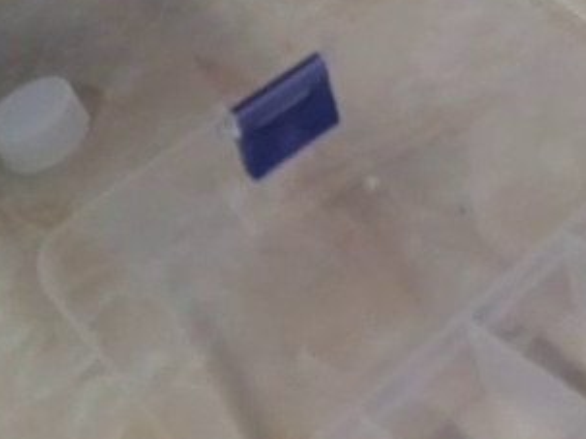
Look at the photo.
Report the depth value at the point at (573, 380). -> 0.174 meters
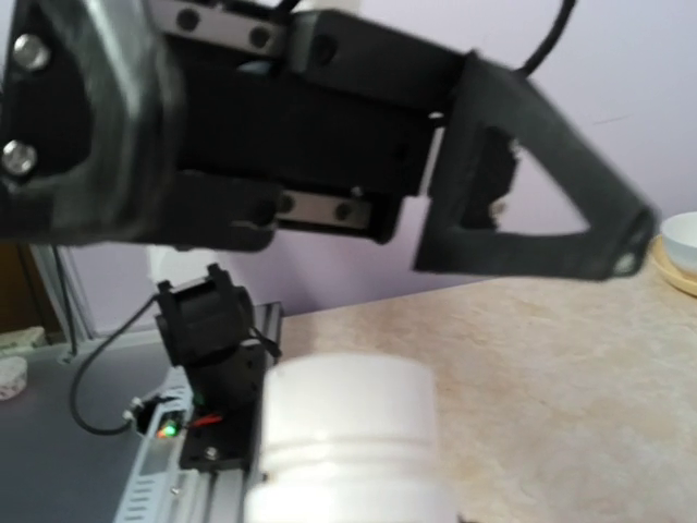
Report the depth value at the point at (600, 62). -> 0.664 meters
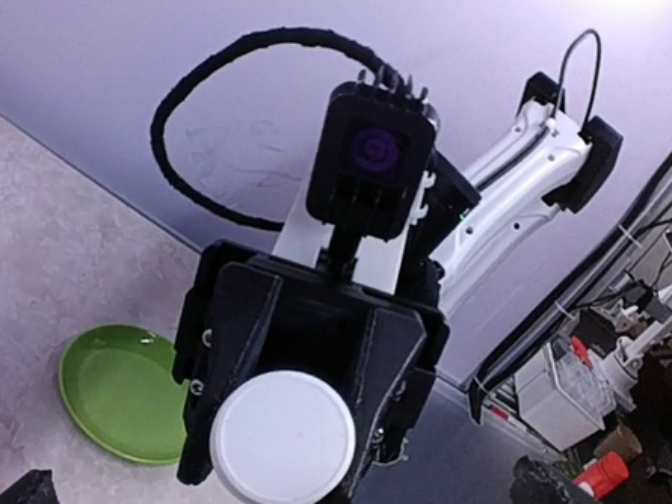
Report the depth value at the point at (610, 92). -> 0.628 meters
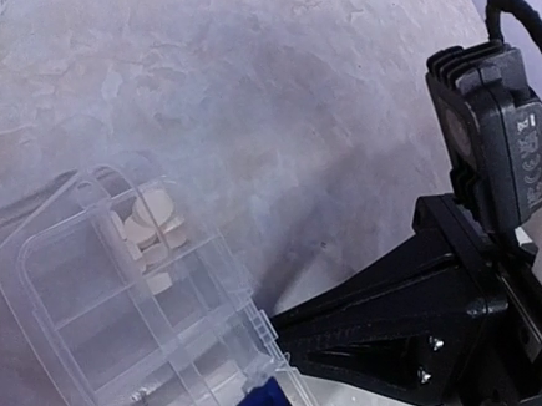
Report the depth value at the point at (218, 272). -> 0.168 meters
